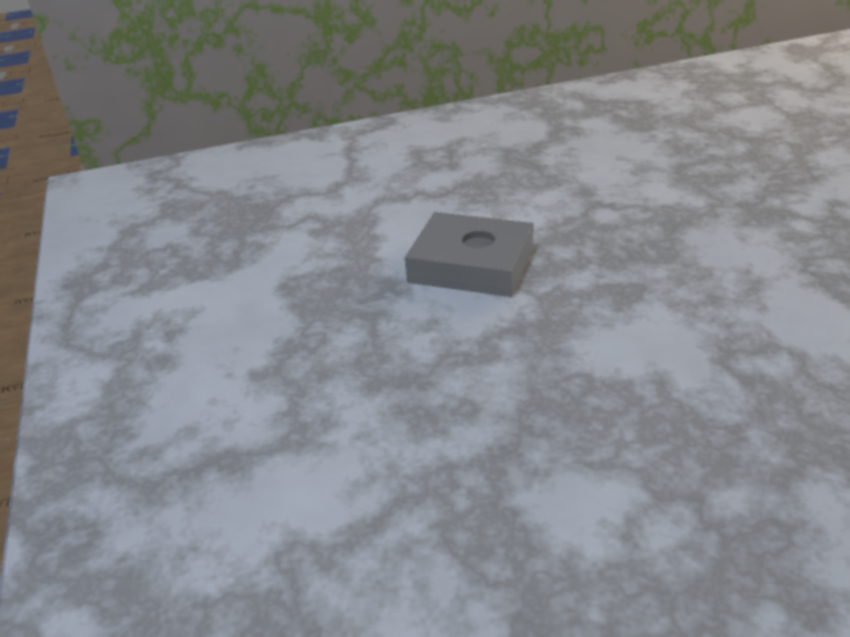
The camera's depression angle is 36 degrees.
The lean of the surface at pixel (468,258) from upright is 88 degrees.
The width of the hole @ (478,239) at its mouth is 0.8 in.
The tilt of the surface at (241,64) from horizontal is 90 degrees.
